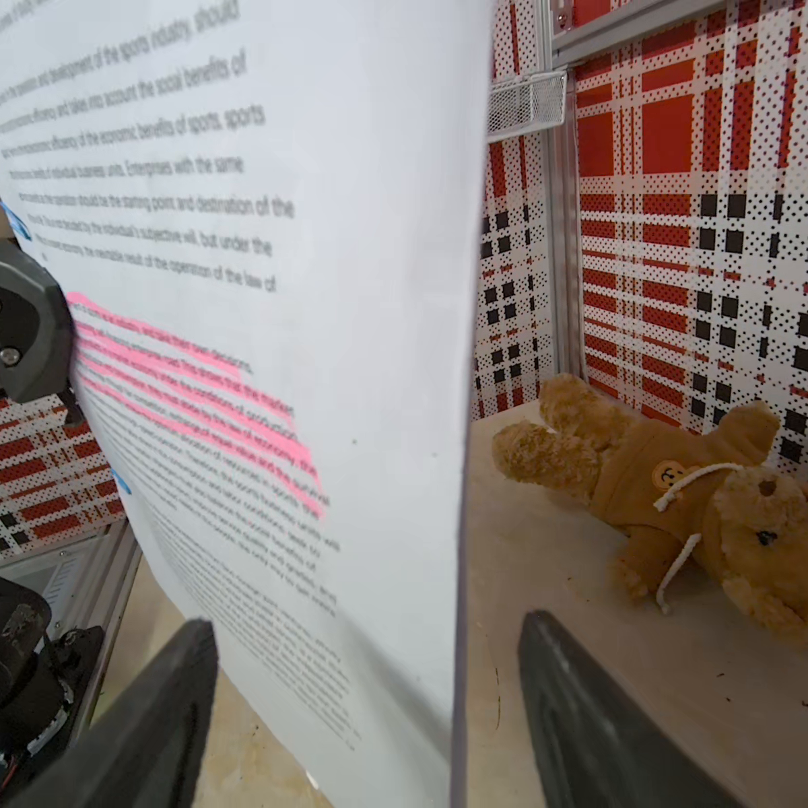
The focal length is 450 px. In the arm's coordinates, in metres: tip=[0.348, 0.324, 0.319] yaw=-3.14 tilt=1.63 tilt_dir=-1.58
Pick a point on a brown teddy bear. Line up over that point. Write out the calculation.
Brown teddy bear: pixel (689, 505)
Going straight down, the gripper lands at: (385, 733)
Offset right in the image ≈ 0.255 m
Offset up in the image ≈ 0.274 m
Image right, in the arm's axes = (cos(yaw), sin(yaw)) = (cos(-3.14), sin(-3.14)) = (-1.000, -0.002)
Image up, in the arm's axes = (-sin(yaw), cos(yaw)) = (0.002, -1.000)
Move = offset right × image right + offset up × image up = 0.255 × (-1.000, -0.002) + 0.274 × (0.002, -1.000) = (-0.254, -0.275) m
Goal = tip + move = (0.348, 0.324) + (-0.254, -0.275) = (0.094, 0.049) m
Distance to move = √((-0.254)² + (-0.275)²) = 0.374 m
Lined up before the move (within 0.02 m)? 0.374 ≥ 0.02, so no
